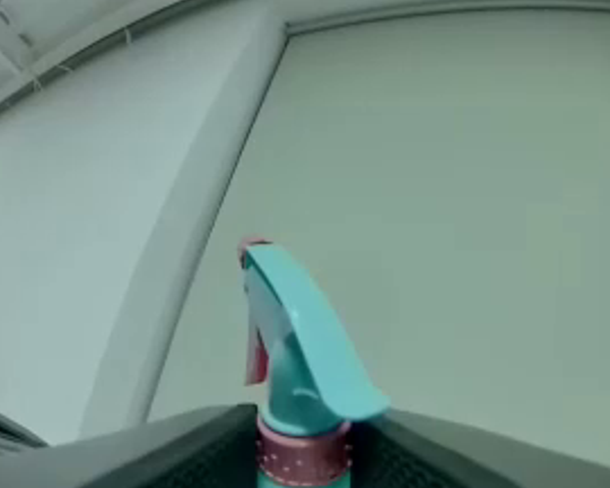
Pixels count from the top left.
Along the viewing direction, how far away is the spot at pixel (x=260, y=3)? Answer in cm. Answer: 126.7 centimetres
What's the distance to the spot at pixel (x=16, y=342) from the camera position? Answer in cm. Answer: 76.2 centimetres
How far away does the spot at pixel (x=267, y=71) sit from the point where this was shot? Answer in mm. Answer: 1236 millimetres
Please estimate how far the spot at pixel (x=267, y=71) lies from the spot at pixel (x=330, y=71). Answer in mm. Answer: 261 millimetres
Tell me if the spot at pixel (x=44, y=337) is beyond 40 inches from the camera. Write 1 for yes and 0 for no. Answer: 0
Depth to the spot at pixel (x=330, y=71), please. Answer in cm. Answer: 113.7 centimetres
